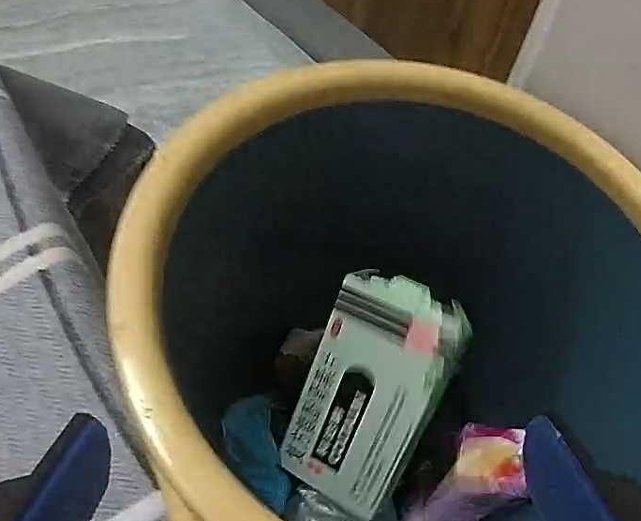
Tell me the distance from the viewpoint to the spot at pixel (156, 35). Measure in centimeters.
71 cm

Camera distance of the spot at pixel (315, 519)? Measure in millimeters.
317 mm

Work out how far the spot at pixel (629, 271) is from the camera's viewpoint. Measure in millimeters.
264 mm

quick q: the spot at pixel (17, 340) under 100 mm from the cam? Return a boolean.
false

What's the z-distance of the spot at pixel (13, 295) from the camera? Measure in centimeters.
21 cm

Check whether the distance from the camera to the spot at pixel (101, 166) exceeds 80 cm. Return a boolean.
false

